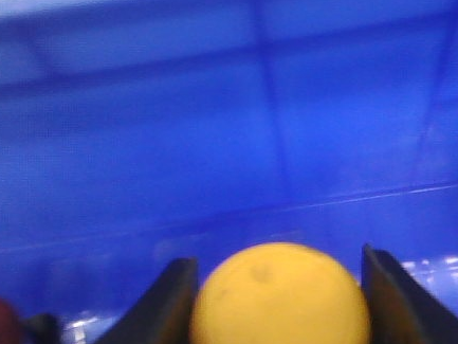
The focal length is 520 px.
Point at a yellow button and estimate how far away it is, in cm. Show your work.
Pixel: (280, 321)
Edge pixels: (190, 330), (369, 330)
Span in the image = 369 - 190 = 179 px
Actual span ≈ 3.5 cm
Distance = focal length × actual span / span in the image = 520 × 3.5 / 179 = 10.2 cm
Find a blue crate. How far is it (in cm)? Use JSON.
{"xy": [391, 84], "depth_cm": 20.0}
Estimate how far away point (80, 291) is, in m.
0.269
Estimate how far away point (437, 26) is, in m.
0.178
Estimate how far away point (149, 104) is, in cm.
19.3
